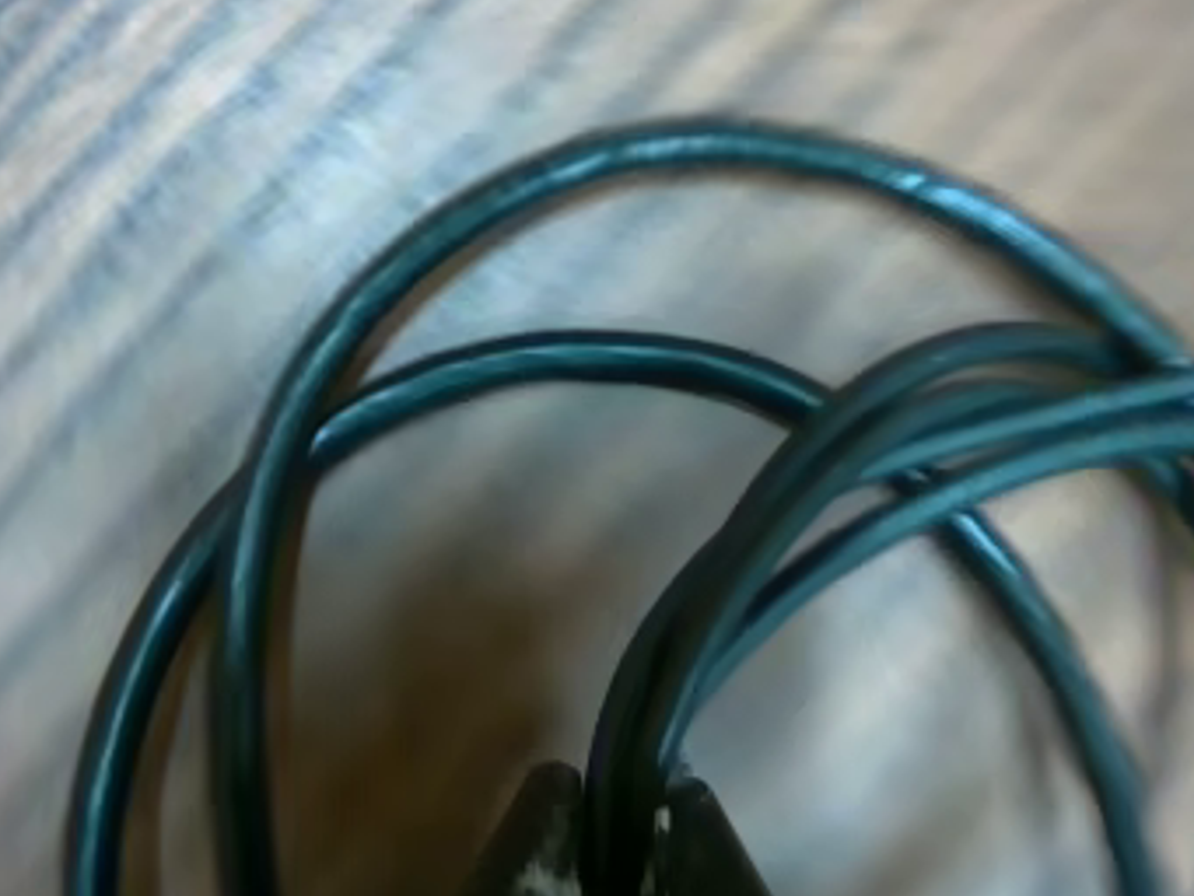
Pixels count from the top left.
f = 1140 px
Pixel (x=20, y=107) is 0 mm above the table.
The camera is 119 mm above the table.
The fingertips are 22 mm off the table.
